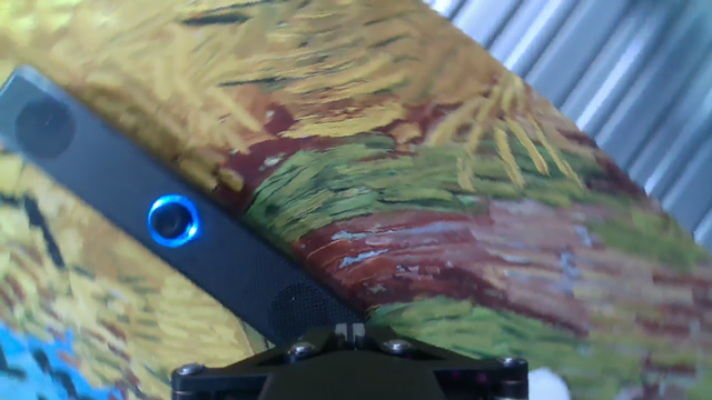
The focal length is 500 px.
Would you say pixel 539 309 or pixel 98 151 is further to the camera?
pixel 539 309

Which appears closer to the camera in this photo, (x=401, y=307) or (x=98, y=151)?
(x=98, y=151)

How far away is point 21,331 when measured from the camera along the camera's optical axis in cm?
41.0

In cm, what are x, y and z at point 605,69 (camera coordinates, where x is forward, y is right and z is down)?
(43.6, 21.3, -10.9)

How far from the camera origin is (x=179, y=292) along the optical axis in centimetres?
41.6

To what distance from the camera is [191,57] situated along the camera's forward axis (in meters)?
0.423

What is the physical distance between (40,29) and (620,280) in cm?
53.2

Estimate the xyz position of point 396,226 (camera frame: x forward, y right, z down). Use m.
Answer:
(0.425, 0.032, 0.026)

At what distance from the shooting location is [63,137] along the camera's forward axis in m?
0.362

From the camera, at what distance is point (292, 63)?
1.397 ft

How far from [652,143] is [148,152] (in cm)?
41.2

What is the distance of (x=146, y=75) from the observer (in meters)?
0.422

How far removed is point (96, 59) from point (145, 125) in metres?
0.068

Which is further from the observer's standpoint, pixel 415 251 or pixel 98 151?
pixel 415 251

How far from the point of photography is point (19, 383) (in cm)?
40.8

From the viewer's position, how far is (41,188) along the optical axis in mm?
415

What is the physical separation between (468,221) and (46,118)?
1.093 feet

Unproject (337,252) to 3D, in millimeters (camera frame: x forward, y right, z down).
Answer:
(422, -18, 48)

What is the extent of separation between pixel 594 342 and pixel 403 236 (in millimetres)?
185

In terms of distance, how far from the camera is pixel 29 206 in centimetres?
41.4

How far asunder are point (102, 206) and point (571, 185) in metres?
0.372
